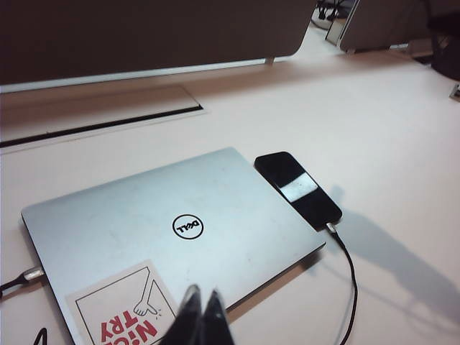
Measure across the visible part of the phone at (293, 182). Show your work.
True span ≈ 16.6 cm
Endpoints: (266, 155), (334, 223)
Apparent span = √((334 - 266)² + (223 - 155)²) = 96 px
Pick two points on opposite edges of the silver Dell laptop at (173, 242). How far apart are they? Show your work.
True span ≈ 32.2 cm
Endpoints: (49, 280), (292, 207)
Apparent span = √((292 - 49)² + (280 - 207)²) = 254 px
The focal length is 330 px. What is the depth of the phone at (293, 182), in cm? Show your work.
Depth = focal length × true span / apparent span = 330 × 16.6 / 96 = 57.1 cm
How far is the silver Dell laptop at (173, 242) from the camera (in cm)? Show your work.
Depth = focal length × true span / apparent span = 330 × 32.2 / 254 = 41.8 cm
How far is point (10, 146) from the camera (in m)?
0.477
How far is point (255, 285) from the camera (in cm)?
38.4
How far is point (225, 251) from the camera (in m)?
0.408
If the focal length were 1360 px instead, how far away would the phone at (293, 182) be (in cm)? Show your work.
Depth = focal length × true span / apparent span = 1360 × 16.6 / 96 = 235.2 cm
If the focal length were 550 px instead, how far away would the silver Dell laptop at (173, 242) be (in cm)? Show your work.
Depth = focal length × true span / apparent span = 550 × 32.2 / 254 = 69.7 cm
